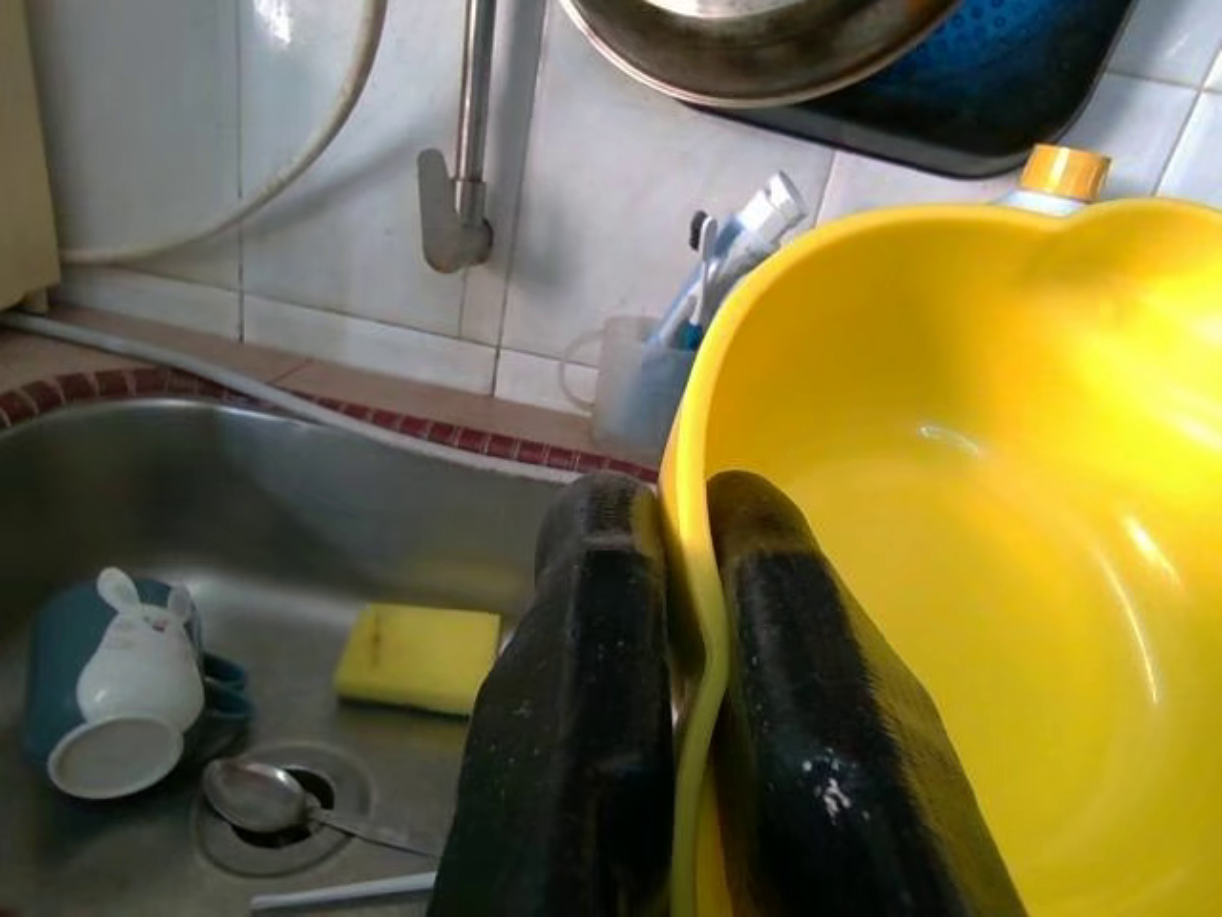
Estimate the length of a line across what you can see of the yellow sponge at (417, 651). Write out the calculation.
Actual size ≈ 6.4 cm
Edges: (409, 703), (424, 607)
Apparent size = √((424 - 409)² + (703 - 607)²) = 97 px
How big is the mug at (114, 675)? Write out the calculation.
Actual size ≈ 11.2 cm
Edges: (69, 591), (167, 772)
Apparent size = √((167 - 69)² + (772 - 591)²) = 206 px
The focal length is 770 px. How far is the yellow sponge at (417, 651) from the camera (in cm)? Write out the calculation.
Distance from the camera = focal length × actual size / apparent size = 770 × 6.4 / 97 = 50.8 cm
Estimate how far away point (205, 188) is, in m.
0.512
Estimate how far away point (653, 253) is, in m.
0.504
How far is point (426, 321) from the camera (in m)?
0.537
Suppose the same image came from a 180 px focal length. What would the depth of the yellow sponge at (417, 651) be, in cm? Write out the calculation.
Distance from the camera = focal length × actual size / apparent size = 180 × 6.4 / 97 = 11.9 cm
